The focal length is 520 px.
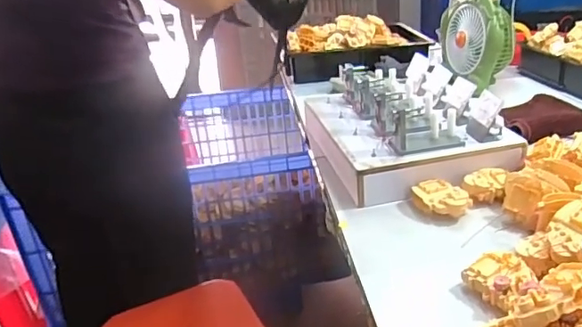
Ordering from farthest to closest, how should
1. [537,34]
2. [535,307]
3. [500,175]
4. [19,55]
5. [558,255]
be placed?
1. [537,34]
2. [19,55]
3. [500,175]
4. [558,255]
5. [535,307]

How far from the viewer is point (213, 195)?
4.546 feet

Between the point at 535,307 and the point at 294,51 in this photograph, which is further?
the point at 294,51

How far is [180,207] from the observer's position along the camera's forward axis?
115.7 centimetres

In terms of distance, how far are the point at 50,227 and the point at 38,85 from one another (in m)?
0.32

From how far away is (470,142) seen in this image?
0.89 metres

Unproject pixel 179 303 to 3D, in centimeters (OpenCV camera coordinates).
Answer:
(-21.2, 27.9, 110.0)

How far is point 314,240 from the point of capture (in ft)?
4.71

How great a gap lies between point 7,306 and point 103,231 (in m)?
0.53

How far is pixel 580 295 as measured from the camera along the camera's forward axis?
0.48m

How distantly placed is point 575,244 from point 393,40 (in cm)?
103.4

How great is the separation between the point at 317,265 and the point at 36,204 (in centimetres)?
67.2

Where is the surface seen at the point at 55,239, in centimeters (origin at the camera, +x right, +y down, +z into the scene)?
(-47.5, 15.8, 119.9)

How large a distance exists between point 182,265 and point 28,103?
444mm

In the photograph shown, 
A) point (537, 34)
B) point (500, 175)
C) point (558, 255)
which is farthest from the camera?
point (537, 34)

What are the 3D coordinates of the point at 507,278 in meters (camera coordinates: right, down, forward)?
(0.262, 0.140, 0.595)

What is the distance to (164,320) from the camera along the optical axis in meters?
1.06

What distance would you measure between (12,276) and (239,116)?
2.623 feet

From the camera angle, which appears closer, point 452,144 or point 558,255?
point 558,255

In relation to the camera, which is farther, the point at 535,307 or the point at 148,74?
the point at 148,74

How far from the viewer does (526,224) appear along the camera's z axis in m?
0.74

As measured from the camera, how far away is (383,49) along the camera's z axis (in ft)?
4.72

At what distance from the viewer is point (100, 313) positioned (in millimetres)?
1285
